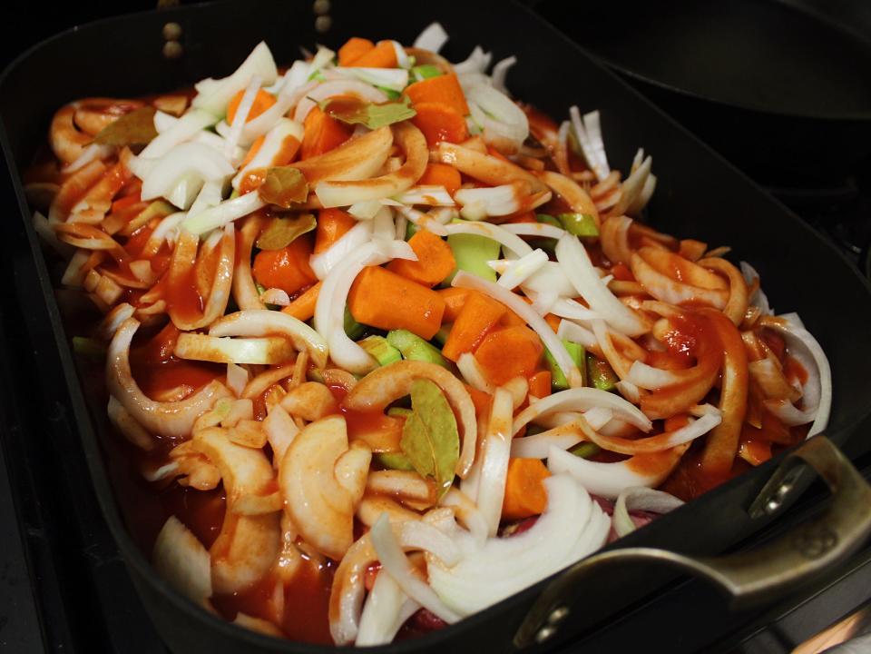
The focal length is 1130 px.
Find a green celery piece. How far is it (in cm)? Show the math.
Position in the image: (415, 347)
Edges: (387, 333), (446, 363)
Apparent span = √((446 - 387)² + (363 - 333)²) = 66 px
Real span ≈ 3.2 cm
Depth = focal length · real span / apparent span = 1130 · 3.2 / 66 = 54.8 cm
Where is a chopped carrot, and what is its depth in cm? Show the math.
Position in the image: (395, 302)
Edges: (351, 288), (441, 318)
Apparent span = √((441 - 351)² + (318 - 288)²) = 95 px
Real span ≈ 4.6 cm
Depth = focal length · real span / apparent span = 1130 · 4.6 / 95 = 54.7 cm
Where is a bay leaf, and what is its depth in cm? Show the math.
Position in the image: (431, 434)
Edges: (423, 379), (440, 495)
Apparent span = √((440 - 423)² + (495 - 379)²) = 117 px
Real span ≈ 5.3 cm
Depth = focal length · real span / apparent span = 1130 · 5.3 / 117 = 51.2 cm
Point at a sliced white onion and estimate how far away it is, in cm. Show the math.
Position in the image: (339, 300)
Edges: (331, 357), (372, 241)
Apparent span = √((372 - 331)² + (357 - 241)²) = 123 px
Real span ≈ 6.0 cm
Depth = focal length · real span / apparent span = 1130 · 6.0 / 123 = 55.1 cm
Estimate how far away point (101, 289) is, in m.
0.59
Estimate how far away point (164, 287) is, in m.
0.58
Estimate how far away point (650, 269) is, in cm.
61.3
